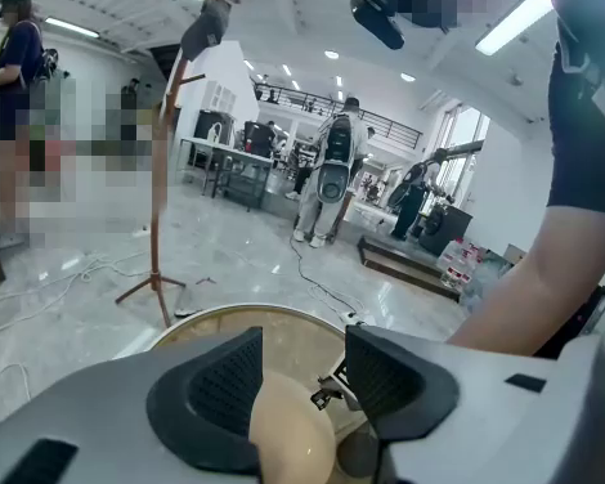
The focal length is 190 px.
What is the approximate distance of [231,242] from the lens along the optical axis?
5.736 feet

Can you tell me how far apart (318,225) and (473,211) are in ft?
10.38

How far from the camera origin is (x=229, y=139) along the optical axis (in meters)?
3.24

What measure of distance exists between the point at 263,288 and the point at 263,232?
1016mm

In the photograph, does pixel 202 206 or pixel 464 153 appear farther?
pixel 464 153

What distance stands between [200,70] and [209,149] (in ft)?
5.06

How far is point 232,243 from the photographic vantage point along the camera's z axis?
1745mm

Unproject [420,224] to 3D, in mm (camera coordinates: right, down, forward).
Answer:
(2564, -353, 3819)

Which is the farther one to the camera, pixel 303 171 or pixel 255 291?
pixel 303 171

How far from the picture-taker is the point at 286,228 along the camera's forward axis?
2.58 meters

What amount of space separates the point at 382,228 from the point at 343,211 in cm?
114.3

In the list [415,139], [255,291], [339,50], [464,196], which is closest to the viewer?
[255,291]

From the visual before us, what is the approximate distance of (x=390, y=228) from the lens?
3.46 meters

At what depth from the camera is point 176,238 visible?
1.48 metres

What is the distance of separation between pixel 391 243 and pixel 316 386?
252.3cm

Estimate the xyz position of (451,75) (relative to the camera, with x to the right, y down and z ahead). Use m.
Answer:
(2.109, -2.315, 1.745)

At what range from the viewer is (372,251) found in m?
2.50

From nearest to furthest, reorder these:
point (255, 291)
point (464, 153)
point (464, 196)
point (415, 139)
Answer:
point (255, 291) < point (464, 196) < point (464, 153) < point (415, 139)

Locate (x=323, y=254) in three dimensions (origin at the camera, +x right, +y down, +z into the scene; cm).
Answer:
(24.5, 14.3, 222.1)

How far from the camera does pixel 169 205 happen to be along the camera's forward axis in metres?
1.99

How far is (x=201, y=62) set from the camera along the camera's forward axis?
224.8 centimetres

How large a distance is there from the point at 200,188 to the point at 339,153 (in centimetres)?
237.1

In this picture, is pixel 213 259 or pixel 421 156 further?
pixel 421 156
